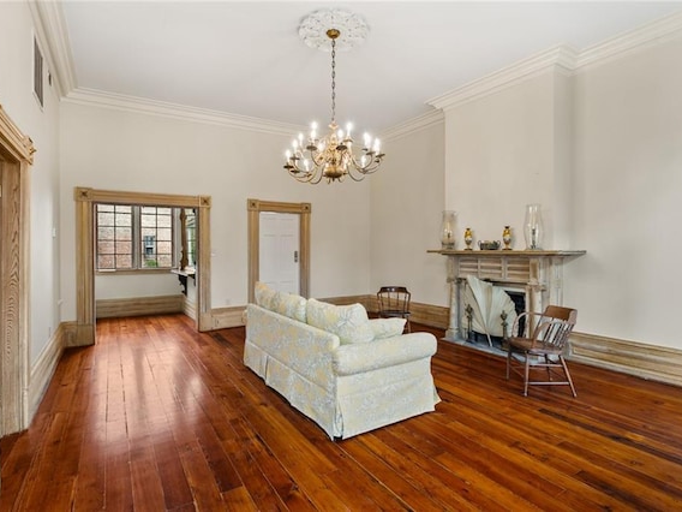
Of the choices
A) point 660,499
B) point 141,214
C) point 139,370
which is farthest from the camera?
point 141,214

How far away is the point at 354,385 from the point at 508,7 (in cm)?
363

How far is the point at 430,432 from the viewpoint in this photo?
9.77ft

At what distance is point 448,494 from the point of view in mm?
2225

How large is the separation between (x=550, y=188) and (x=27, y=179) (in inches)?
202

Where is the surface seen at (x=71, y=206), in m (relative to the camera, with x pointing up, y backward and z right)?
(0.69, -5.52, -3.71)

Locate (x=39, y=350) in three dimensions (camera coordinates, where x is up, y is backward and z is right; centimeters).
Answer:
(-91, -386, -291)

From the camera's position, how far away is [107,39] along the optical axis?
166 inches

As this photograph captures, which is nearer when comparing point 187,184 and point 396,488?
point 396,488

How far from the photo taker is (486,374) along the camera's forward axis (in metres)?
4.29

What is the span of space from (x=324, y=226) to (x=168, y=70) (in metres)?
3.74

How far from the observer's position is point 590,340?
180 inches

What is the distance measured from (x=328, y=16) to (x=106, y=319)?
6.80 meters

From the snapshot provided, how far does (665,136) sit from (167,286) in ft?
27.8

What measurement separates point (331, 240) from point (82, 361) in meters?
4.46

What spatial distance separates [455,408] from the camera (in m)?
3.41

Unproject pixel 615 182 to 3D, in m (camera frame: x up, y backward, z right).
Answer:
(0.82, -4.36, 3.05)

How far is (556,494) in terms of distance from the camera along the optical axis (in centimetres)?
221

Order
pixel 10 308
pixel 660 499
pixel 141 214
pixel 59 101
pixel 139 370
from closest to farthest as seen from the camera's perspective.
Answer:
pixel 660 499 → pixel 10 308 → pixel 139 370 → pixel 59 101 → pixel 141 214

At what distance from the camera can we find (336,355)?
2850 mm

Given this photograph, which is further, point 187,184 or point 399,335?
point 187,184

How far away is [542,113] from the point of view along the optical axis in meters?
4.66
